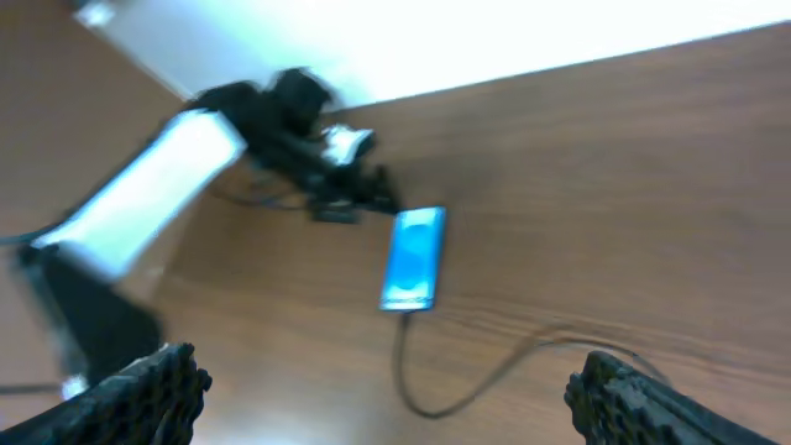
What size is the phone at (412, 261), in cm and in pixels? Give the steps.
Physical size ≈ 15.3 cm
Edges: (406, 310), (419, 209)
Apparent size = √((419 − 406)² + (310 − 209)²) = 102 px
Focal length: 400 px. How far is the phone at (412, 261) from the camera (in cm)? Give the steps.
Distance from the camera = focal length × physical size / apparent size = 400 × 15.3 / 102 = 60.0 cm
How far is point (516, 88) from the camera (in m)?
0.640
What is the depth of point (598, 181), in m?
0.494
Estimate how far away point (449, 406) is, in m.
0.457
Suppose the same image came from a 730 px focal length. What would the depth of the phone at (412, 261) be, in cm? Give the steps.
Distance from the camera = focal length × physical size / apparent size = 730 × 15.3 / 102 = 109.5 cm
